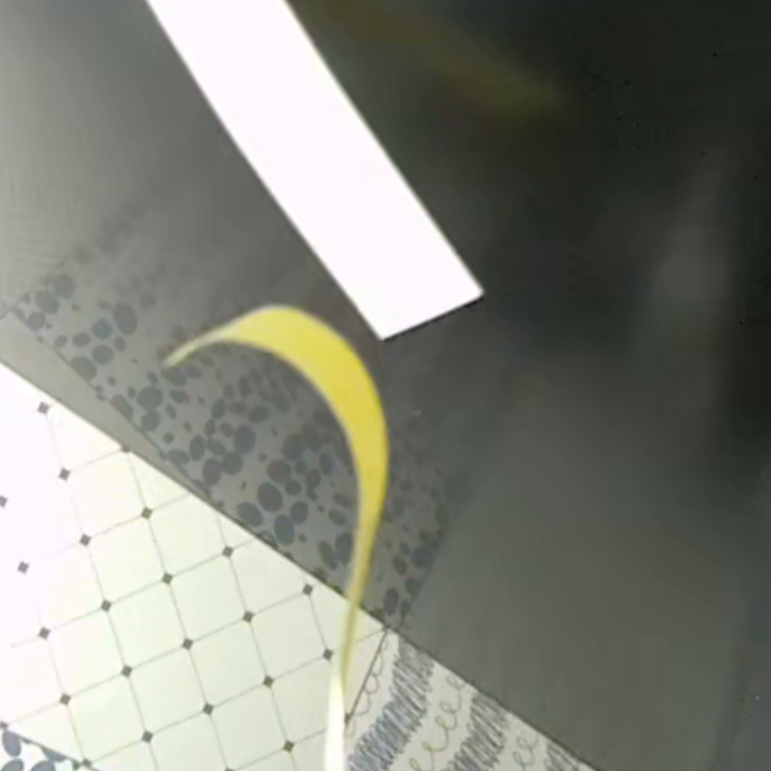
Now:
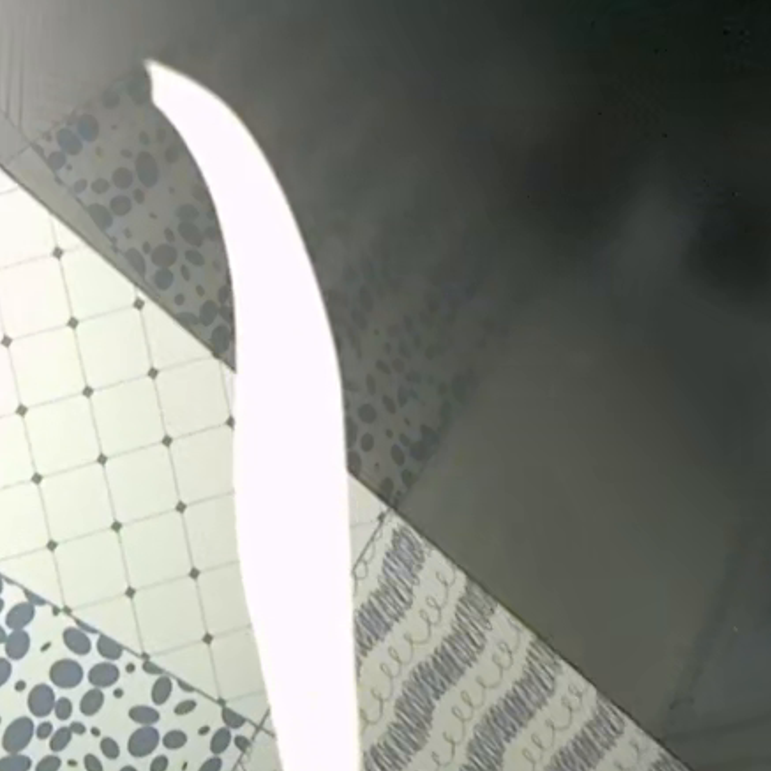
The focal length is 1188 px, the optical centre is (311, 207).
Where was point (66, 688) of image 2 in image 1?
out of view
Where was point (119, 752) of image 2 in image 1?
out of view
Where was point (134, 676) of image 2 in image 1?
out of view
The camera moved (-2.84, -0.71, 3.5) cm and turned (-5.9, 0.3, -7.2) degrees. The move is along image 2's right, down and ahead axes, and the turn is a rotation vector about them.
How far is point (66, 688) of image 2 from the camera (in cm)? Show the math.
Same point in image 1: out of view, so can't triangulate
Estimated depth ~ 74.7 cm
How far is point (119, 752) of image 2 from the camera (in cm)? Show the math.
Same point in image 1: out of view, so can't triangulate
Estimated depth ~ 75.4 cm
